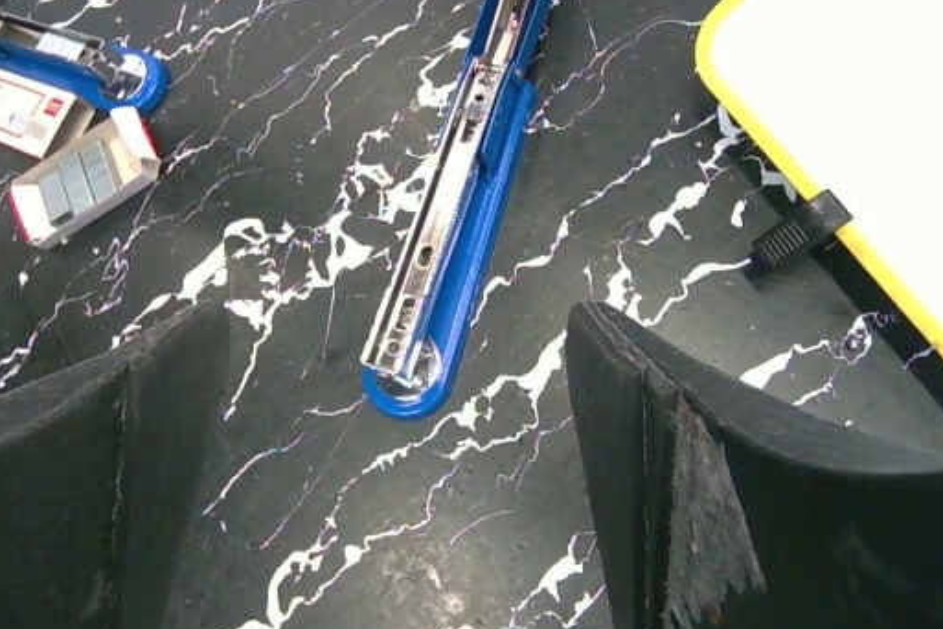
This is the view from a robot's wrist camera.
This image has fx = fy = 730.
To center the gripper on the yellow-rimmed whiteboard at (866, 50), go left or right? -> right
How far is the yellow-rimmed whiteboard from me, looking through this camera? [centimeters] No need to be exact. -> 24
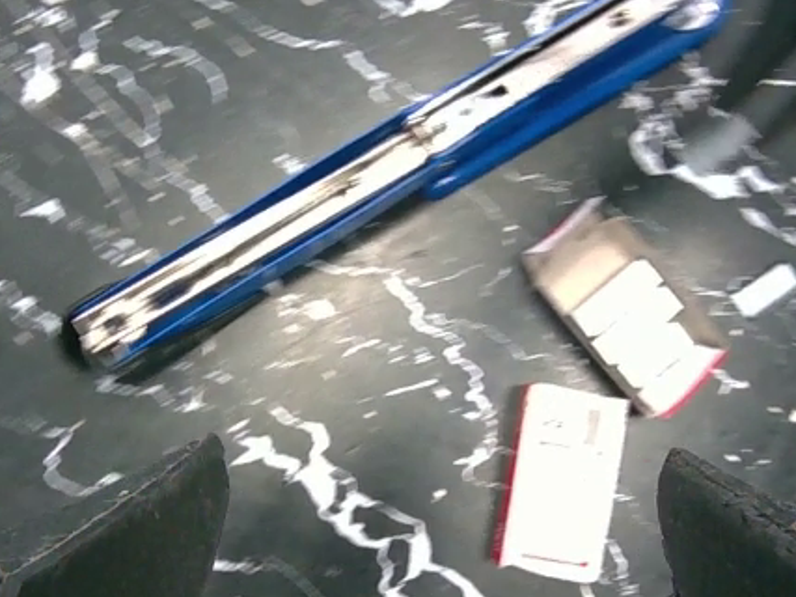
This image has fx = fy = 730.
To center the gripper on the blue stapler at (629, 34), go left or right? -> right
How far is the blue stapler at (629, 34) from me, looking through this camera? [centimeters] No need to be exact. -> 27
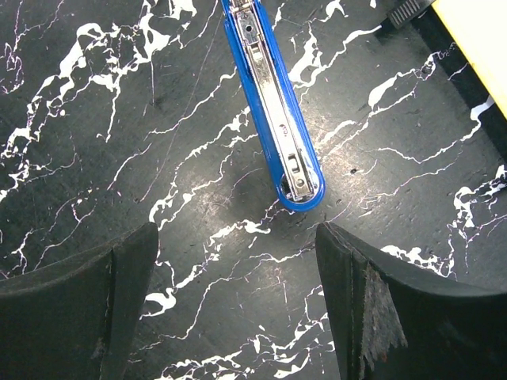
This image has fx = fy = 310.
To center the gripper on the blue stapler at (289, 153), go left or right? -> right
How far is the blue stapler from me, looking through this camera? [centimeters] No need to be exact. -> 21
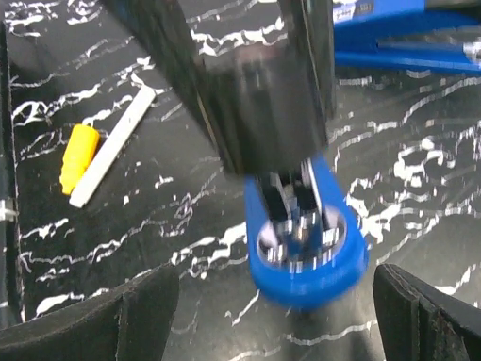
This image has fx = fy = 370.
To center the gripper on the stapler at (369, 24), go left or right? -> right
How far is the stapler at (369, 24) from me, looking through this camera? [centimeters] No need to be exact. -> 29
